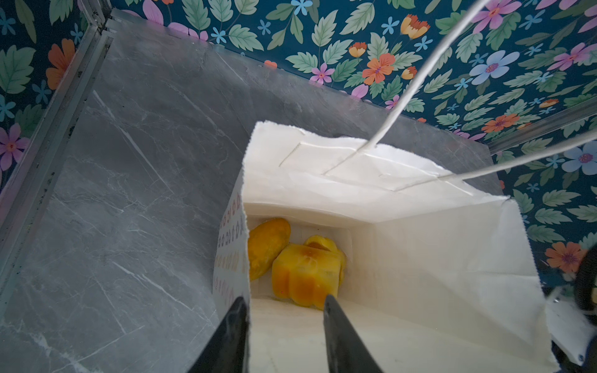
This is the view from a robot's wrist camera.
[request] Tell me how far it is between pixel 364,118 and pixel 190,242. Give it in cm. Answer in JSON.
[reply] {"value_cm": 49.5}
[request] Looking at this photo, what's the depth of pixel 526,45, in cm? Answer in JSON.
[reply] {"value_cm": 45.7}
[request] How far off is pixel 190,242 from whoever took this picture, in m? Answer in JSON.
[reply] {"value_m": 0.323}
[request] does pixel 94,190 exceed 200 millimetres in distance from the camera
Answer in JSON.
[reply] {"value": true}
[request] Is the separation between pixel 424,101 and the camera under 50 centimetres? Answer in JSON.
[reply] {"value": false}
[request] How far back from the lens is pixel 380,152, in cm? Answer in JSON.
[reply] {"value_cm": 13.4}
